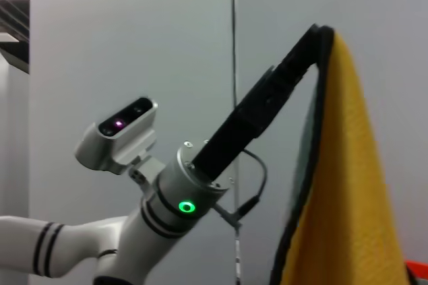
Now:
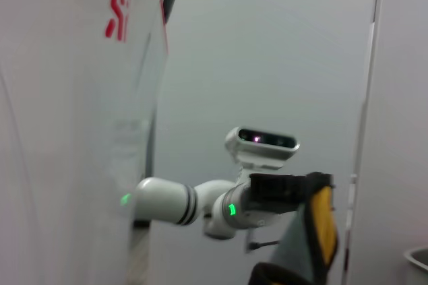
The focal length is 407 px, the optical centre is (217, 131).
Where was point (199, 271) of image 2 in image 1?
out of view
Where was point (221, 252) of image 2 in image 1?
out of view
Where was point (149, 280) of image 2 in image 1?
out of view
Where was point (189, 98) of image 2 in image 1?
[58, 134]
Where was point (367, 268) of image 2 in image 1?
out of view
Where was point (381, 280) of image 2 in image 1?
out of view
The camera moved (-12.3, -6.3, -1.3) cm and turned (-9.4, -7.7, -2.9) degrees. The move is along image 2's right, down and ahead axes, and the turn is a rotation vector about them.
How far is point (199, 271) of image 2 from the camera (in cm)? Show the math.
In image 1: out of view, so can't triangulate
Depth by eye ≈ 77.7 cm
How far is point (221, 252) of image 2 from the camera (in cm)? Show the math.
In image 1: out of view, so can't triangulate
Depth by eye ≈ 77.0 cm
